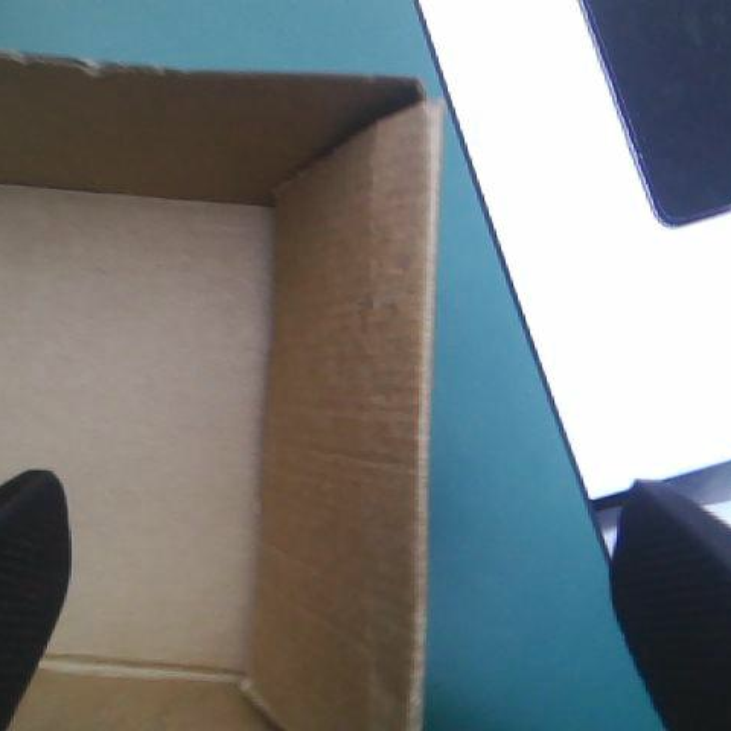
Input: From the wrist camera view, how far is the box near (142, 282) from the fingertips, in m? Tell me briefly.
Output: The box sits 0.194 m from the gripper's fingertips.
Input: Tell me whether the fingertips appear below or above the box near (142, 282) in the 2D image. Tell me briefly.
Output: The fingertips appear below the box near (142, 282) in the 2D image.
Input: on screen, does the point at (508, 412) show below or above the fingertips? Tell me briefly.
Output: In the picture, the point at (508, 412) is above the fingertips.
